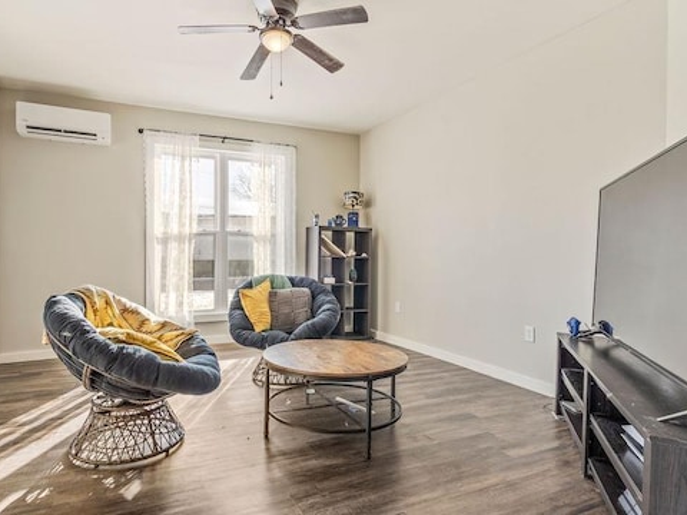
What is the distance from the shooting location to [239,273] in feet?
16.7

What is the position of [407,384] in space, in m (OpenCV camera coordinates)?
(0.49, 1.00, 3.60)

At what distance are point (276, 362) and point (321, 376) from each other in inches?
12.6

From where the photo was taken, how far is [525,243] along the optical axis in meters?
3.64

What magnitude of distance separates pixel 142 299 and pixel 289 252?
68.0 inches

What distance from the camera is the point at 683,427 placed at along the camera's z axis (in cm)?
150

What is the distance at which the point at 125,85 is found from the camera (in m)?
3.93

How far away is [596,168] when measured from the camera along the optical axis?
10.3 feet

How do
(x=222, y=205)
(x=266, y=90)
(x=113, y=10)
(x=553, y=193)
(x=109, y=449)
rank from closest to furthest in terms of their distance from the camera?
(x=109, y=449) < (x=113, y=10) < (x=553, y=193) < (x=266, y=90) < (x=222, y=205)

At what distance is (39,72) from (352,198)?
3.41 m

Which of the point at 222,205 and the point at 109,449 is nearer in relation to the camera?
the point at 109,449

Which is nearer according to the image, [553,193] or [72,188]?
[553,193]

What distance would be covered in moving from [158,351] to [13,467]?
0.85 m

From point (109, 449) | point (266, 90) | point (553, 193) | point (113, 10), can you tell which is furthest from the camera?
point (266, 90)

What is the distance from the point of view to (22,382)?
10.9ft

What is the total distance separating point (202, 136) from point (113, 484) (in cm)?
374

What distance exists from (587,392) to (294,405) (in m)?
1.73

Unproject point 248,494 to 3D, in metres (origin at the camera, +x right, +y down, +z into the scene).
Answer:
(-0.42, 1.04, 1.94)

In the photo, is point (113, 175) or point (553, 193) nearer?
point (553, 193)

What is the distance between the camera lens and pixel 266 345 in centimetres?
340

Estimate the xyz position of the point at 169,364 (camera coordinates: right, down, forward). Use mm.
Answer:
(-844, 516, 2101)

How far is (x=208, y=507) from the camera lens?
1.83m

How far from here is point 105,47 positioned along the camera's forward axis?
3212 millimetres
